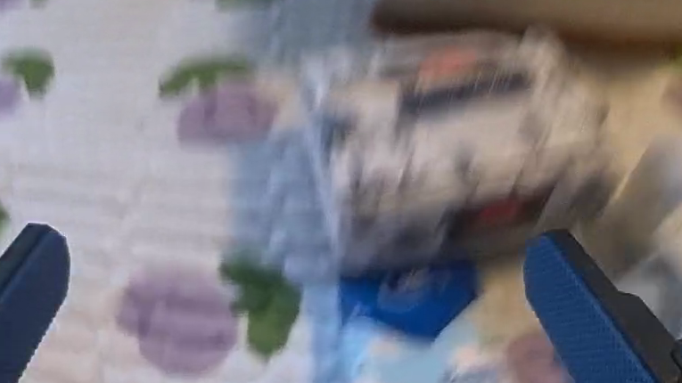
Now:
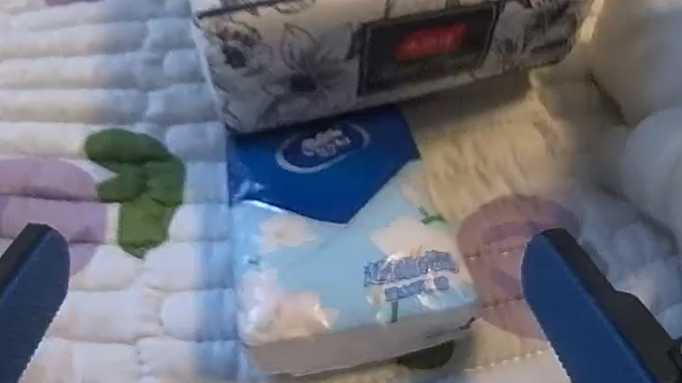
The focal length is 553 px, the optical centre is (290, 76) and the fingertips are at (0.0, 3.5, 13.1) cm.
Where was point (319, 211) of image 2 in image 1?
[410, 331]
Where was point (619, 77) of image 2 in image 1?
[639, 232]
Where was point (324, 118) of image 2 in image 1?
[418, 263]
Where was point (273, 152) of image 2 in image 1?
[378, 284]
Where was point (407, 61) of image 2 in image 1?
[480, 227]
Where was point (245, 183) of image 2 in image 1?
[357, 305]
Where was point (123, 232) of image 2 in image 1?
[251, 338]
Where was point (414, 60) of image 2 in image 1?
[484, 227]
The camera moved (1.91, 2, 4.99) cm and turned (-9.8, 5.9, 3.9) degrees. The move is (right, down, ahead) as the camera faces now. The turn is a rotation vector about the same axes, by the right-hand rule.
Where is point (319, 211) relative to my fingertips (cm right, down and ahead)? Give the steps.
In image 1: (410, 331)
Lens distortion: too large to triangulate
Depth by eye ~ 12.6 cm
Right of the camera = (x - centre x) * depth / focal length = (319 - 290) * 12.6 / 553 = 0.7 cm
Down from the camera = (y - centre y) * depth / focal length = (211 - 76) * 12.6 / 553 = 3.1 cm
From the fingertips = (right, down, depth) - fingertips = (0.7, 3.1, 12.6) - (0.0, 3.5, 13.1) = (0.7, -0.4, -0.5) cm
Between the fingers? yes
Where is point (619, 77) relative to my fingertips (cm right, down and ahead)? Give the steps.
In image 1: (639, 232)
Lens distortion: too large to triangulate
Depth by eye ~ 15.8 cm
Right of the camera ~ 10.8 cm
Down from the camera ~ 0.0 cm
From the fingertips = (right, down, depth) - fingertips = (10.8, 0.0, 15.8) - (0.0, 3.5, 13.1) = (10.8, -3.5, 2.7) cm
Between the fingers? no
